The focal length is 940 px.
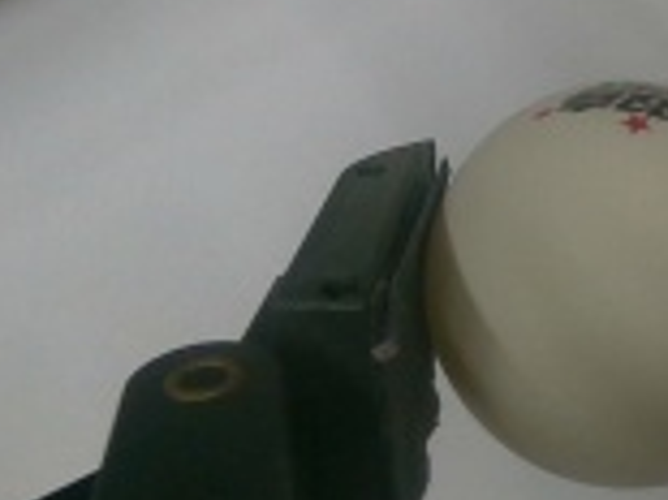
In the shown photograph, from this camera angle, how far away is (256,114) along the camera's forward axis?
0.271m

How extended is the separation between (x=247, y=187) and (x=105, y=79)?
5.3 cm

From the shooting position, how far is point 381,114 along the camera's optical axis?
266mm

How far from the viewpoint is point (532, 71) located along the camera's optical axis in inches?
10.35

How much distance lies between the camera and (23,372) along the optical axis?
0.263 m

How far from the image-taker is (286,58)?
0.274 metres

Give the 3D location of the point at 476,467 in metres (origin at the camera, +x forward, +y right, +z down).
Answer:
(0.241, 0.037, 0.055)

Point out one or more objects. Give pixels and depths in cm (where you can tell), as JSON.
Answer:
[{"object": "cream-white ball", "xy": [627, 286]}, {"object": "white sheet", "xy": [148, 191], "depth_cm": 27.0}]

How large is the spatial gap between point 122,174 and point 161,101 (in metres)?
0.023

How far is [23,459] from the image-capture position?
258 mm

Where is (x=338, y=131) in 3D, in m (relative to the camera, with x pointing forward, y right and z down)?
(0.266, 0.002, -0.033)

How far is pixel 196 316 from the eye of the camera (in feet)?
0.852

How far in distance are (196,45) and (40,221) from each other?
64mm

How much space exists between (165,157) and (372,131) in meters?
0.057

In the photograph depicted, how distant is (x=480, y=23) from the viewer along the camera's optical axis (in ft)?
0.879
